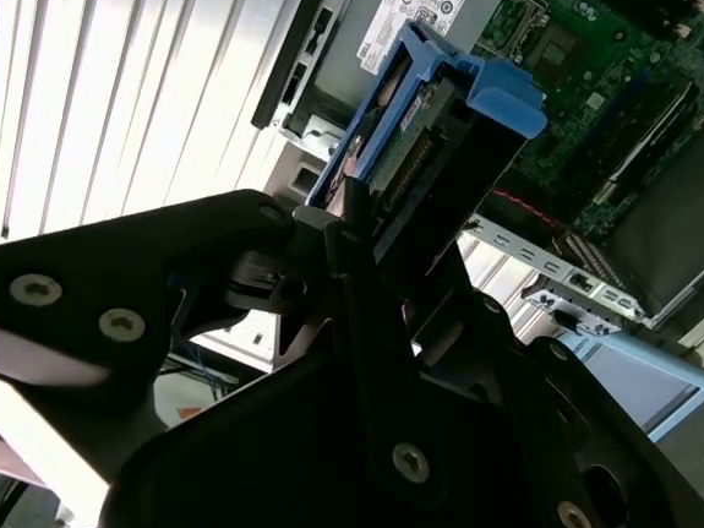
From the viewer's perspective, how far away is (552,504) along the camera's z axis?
6.9cm

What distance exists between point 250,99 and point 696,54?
0.40m

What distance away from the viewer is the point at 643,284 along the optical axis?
1.347 feet

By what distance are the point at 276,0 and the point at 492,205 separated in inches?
10.41

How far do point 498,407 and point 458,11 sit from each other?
26.2 centimetres

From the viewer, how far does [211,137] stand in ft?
1.60

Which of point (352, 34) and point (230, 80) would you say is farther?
point (230, 80)

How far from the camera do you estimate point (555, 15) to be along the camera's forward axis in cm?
40.0

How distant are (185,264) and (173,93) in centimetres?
43.9

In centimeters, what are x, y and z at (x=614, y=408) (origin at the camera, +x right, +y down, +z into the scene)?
(5.8, 3.2, 10.6)

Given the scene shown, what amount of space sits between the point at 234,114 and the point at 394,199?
38.8 centimetres

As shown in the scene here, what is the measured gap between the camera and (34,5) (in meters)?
0.43

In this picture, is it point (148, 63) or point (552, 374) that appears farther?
point (148, 63)

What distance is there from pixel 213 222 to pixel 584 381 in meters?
0.09

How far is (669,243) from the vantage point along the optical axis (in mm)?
408

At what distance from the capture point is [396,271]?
135 mm

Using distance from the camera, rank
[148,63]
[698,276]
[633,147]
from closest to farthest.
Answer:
[698,276], [633,147], [148,63]

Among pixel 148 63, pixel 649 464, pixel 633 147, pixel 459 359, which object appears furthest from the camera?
pixel 148 63

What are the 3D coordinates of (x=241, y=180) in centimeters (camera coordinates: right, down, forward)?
(-11.6, -8.8, 51.1)

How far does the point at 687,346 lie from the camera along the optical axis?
0.59 metres

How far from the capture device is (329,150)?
311 millimetres

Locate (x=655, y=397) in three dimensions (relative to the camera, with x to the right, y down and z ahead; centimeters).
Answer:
(38.8, 17.1, 61.2)

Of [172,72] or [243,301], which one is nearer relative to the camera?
[243,301]
